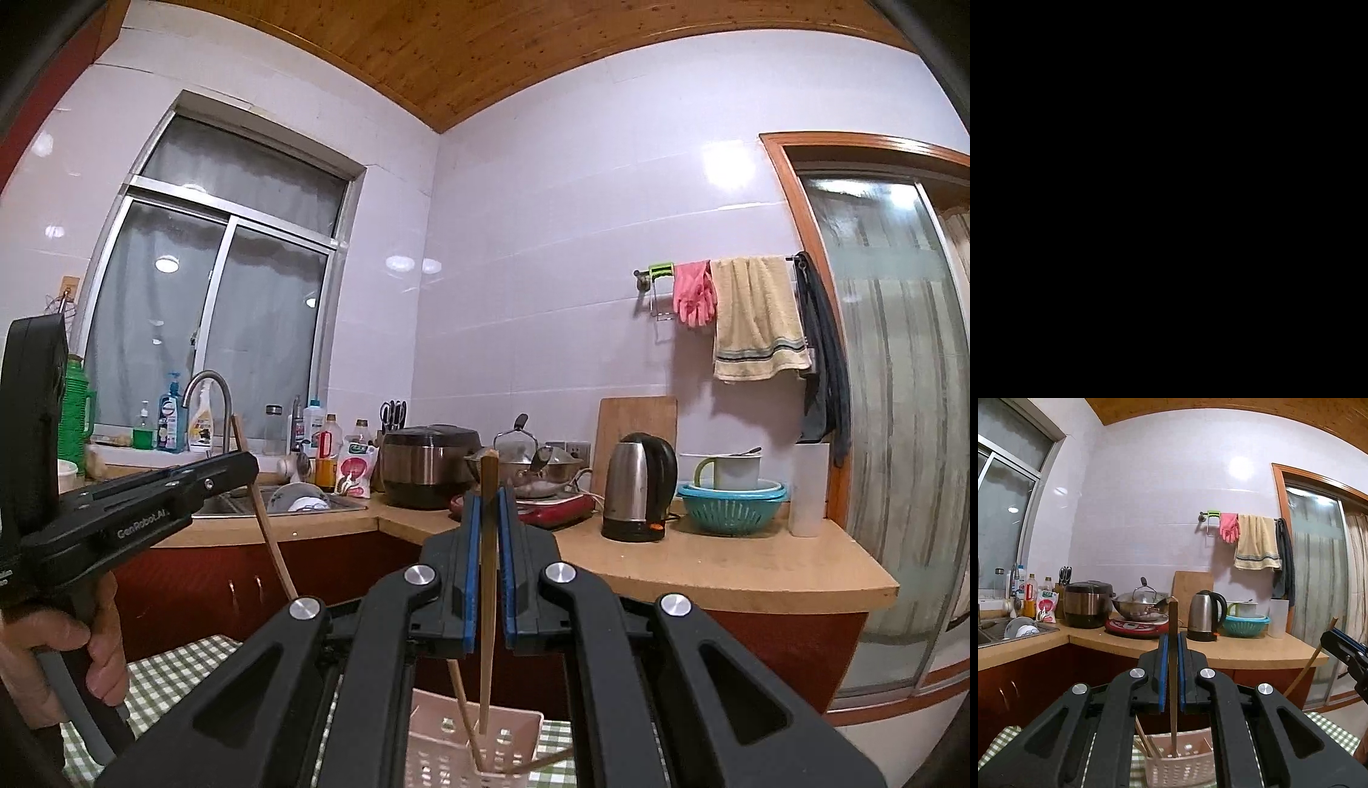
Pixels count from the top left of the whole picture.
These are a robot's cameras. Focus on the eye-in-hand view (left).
nearer to lens (point [449, 159] / point [207, 540]) ... Point [207, 540]
point [579, 146] depth value ... 1.30m
3D distance between point [377, 465] and point [207, 540] ... 0.71m
point [377, 465] depth from viewpoint ... 1.23m
depth of point [422, 422] ... 1.69m
